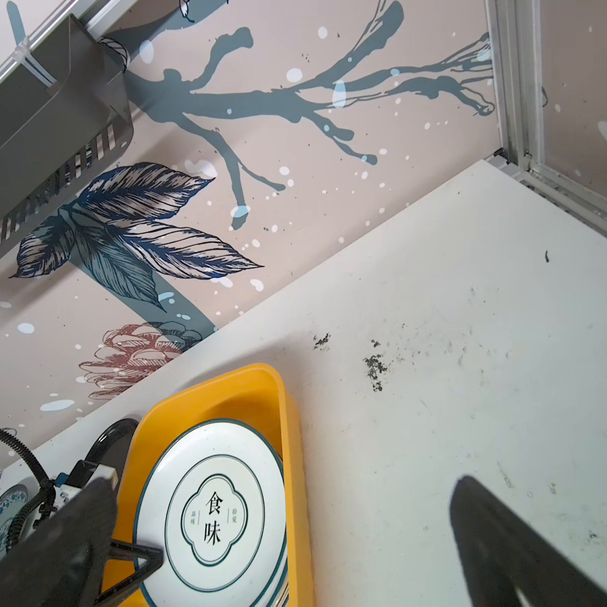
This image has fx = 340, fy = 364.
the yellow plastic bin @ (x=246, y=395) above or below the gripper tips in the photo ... above
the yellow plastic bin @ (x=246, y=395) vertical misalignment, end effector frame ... 23.1 cm down
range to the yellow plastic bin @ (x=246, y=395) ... 46.9 cm
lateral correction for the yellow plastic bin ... 5.3 cm to the left
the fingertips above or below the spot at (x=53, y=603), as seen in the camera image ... above
